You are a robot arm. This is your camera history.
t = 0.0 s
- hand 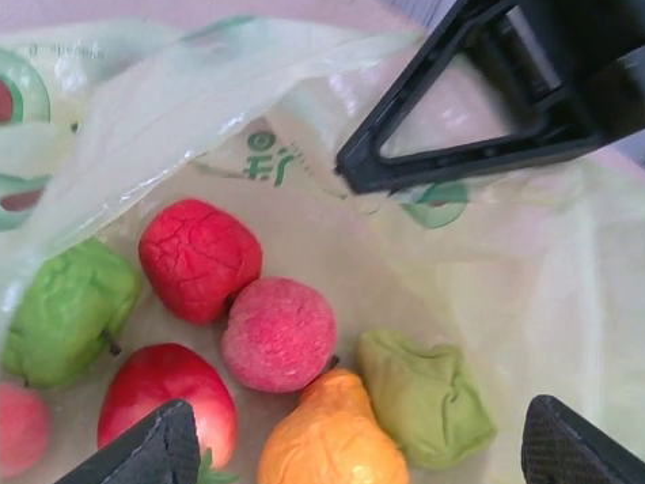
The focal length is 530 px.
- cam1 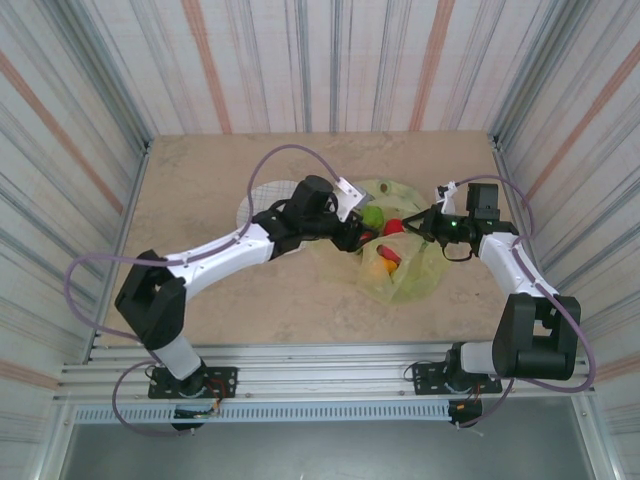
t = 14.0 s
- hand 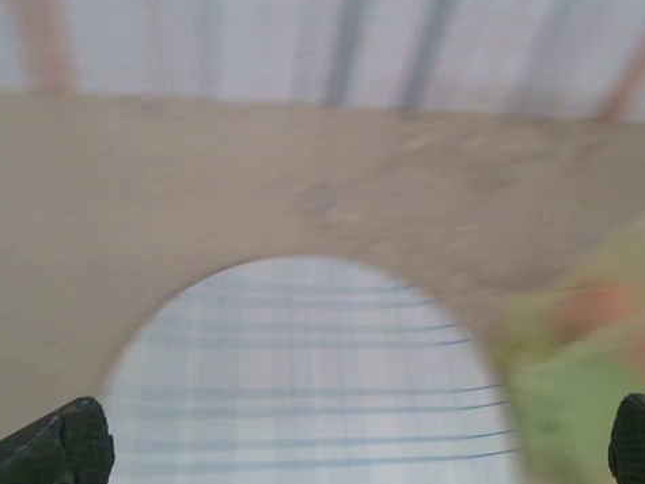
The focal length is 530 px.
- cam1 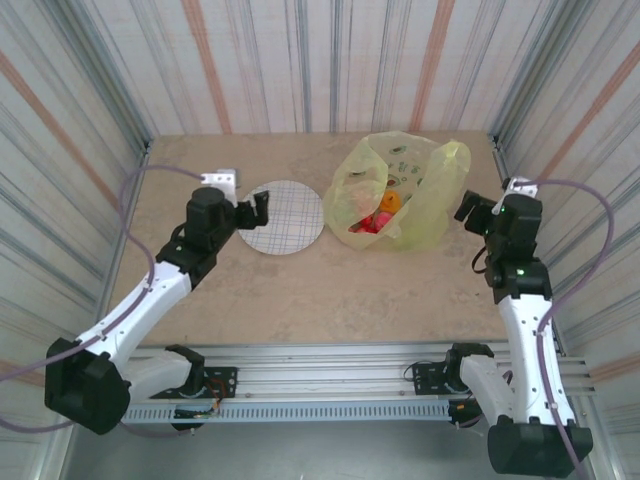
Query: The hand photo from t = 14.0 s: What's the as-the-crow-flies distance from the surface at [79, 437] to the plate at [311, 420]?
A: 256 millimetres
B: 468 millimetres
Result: A
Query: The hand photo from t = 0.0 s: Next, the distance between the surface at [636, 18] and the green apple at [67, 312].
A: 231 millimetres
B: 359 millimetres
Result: A
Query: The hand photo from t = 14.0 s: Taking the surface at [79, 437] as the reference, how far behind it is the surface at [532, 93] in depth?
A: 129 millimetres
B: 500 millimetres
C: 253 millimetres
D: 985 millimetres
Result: B
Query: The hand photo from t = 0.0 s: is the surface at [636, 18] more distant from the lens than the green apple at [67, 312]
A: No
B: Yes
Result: A
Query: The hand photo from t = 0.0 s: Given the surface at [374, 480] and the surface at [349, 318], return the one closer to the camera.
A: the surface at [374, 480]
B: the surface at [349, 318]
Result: A
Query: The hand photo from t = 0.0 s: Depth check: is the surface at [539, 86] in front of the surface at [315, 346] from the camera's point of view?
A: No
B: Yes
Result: B
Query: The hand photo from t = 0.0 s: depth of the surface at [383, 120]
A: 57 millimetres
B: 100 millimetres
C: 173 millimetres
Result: C
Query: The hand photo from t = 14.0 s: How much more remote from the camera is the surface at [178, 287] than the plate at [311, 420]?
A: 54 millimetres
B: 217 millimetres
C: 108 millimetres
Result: A
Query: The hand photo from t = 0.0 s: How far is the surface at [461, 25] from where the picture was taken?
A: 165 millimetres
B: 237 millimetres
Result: A
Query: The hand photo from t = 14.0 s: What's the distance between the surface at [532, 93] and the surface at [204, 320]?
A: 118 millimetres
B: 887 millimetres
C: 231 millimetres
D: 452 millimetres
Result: D
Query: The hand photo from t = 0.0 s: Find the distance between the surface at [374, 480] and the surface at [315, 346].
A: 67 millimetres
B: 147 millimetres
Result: A
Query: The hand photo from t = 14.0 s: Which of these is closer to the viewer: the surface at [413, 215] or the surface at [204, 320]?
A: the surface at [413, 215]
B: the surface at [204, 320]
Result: B
